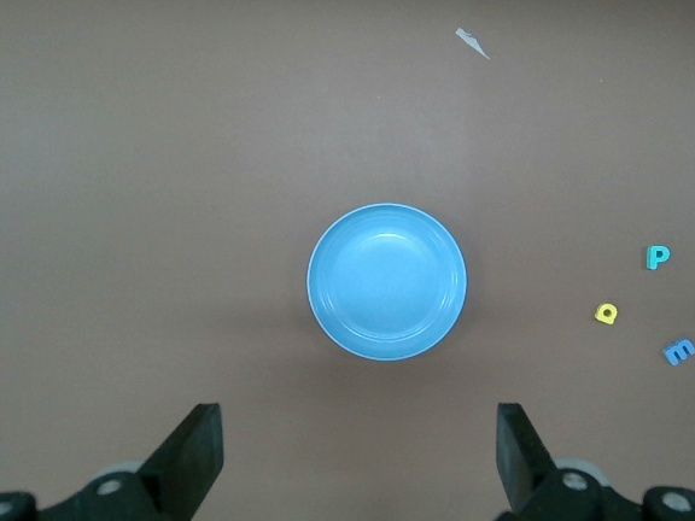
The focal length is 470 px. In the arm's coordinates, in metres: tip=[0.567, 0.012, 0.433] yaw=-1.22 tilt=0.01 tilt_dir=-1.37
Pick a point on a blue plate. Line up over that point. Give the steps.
Blue plate: at (386, 281)
Spot straight below the gripper: (379, 255)
Offset right in the image ≈ 0.009 m
Offset up in the image ≈ -0.033 m
Image right, in the arm's axes = (cos(yaw), sin(yaw)) = (cos(-1.22), sin(-1.22)) = (0.344, -0.939)
Image up, in the arm's axes = (-sin(yaw), cos(yaw)) = (0.939, 0.344)
Move = offset right × image right + offset up × image up = 0.009 × (0.344, -0.939) + (-0.033) × (0.939, 0.344) = (-0.028, -0.020) m
Target = tip + move = (0.567, 0.012) + (-0.028, -0.020) = (0.539, -0.008) m
Distance to move = √((-0.028)² + (-0.020)²) = 0.034 m
Lined up before moving (within 0.02 m)? 0.034 ≥ 0.02, so no
